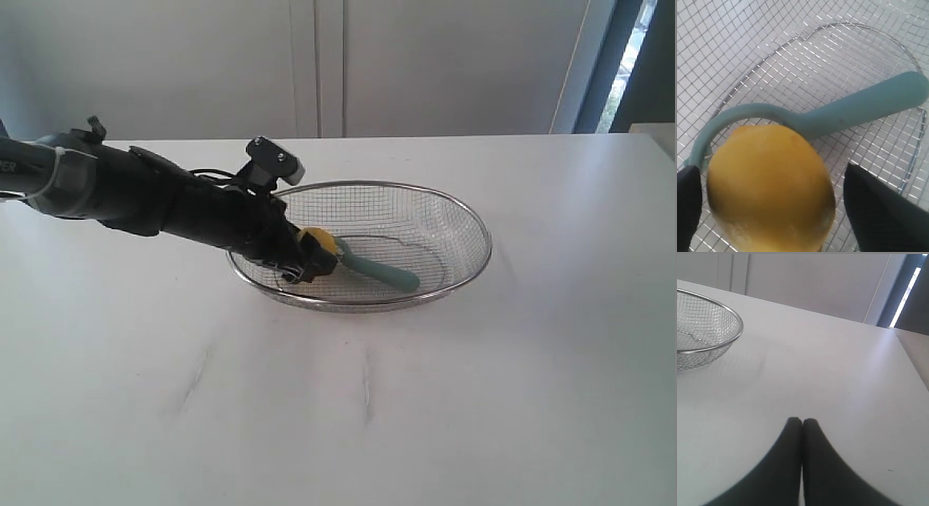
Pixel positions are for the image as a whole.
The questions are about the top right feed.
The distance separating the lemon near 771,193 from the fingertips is 1.1in.
